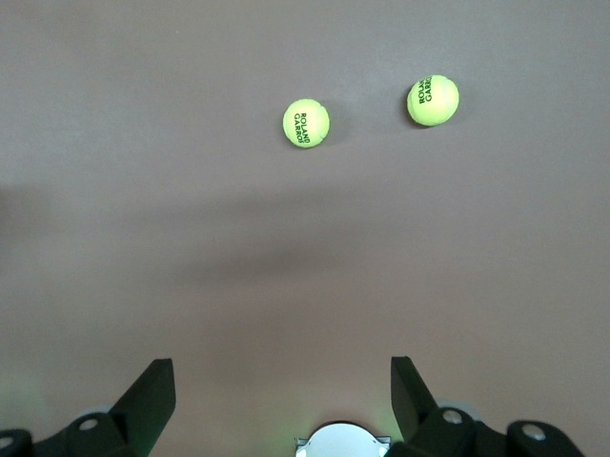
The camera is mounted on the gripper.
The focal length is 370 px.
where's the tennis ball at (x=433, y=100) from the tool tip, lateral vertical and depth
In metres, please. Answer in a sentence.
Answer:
Measured from the fingertips in the gripper frame, the tennis ball at (x=433, y=100) lies 0.182 metres right, 0.194 metres up and 0.348 metres forward.
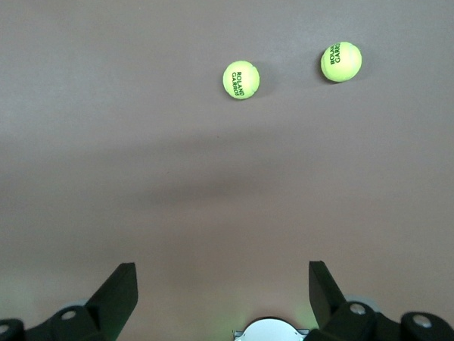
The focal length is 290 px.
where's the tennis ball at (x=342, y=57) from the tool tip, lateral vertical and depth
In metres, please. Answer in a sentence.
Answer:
Measured from the fingertips in the gripper frame, the tennis ball at (x=342, y=57) lies 0.183 metres right, 0.194 metres up and 0.350 metres forward.
